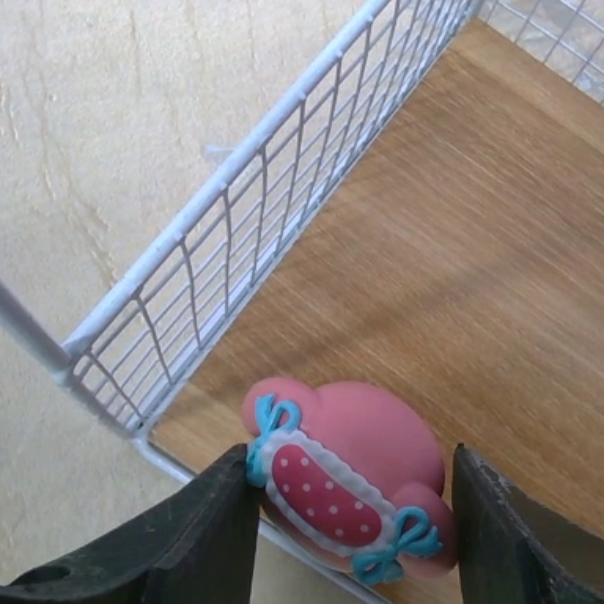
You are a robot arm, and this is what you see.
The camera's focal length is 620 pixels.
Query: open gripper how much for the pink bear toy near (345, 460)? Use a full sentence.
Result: The pink bear toy near (345, 460) is approximately 3.8 cm in width.
